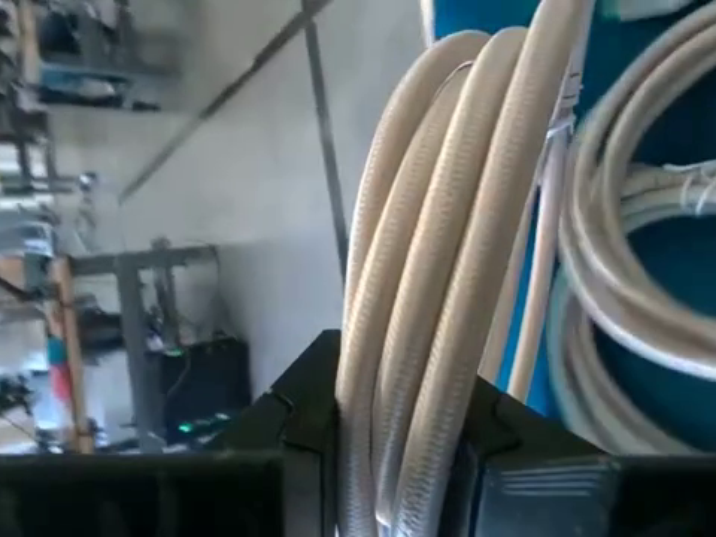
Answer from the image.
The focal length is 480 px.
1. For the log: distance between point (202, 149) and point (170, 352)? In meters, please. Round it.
They're about 1.2 m apart.
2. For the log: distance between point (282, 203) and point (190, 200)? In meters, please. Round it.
They're about 1.2 m apart.
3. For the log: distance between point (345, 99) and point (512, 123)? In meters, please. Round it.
They're about 1.8 m apart.
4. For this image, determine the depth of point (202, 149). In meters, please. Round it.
About 2.9 m.
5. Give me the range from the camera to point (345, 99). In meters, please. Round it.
1.8 m.
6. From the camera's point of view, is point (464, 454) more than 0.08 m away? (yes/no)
No
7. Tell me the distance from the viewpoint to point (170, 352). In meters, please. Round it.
2.4 m, roughly.
